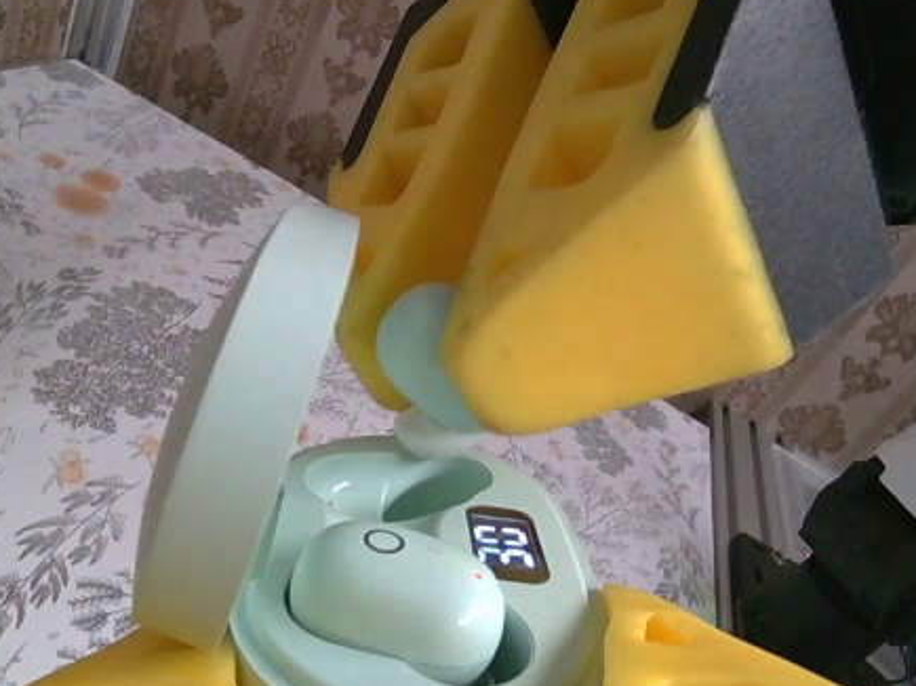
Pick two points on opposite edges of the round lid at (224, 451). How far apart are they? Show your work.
Physical span ≈ 4.2 cm
Opposite edges: (163, 632), (310, 204)
Apparent span = sqrt((310 - 163)^2 + (632 - 204)^2) = 453 px
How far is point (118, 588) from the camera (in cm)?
36.9
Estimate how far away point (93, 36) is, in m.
0.834
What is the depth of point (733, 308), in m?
0.089
